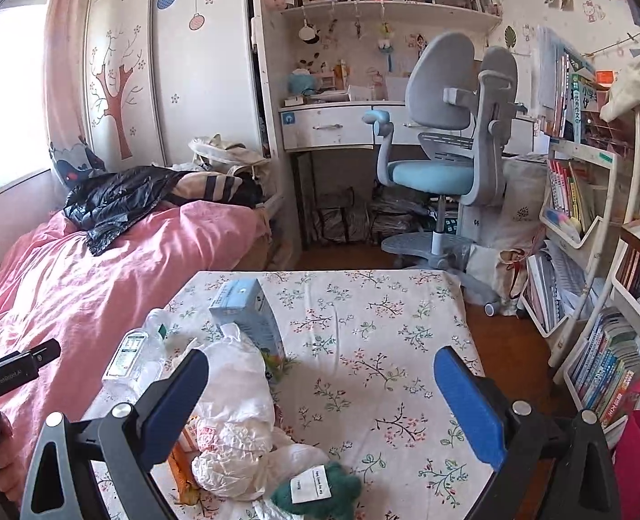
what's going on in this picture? a gripper reaches toward a cluttered table in a bedroom, with a bed, a desk and chair, and shelves full of books around it.
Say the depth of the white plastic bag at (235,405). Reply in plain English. 0.226 meters, roughly.
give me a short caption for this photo gripper over a messy bedroom table
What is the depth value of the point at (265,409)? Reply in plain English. I'd estimate 0.220 meters.
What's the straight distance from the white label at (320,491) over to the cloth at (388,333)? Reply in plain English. It's about 0.235 meters.
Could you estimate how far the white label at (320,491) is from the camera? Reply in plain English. Looks like 0.162 meters.
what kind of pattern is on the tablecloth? small sprigs of leaves and berries
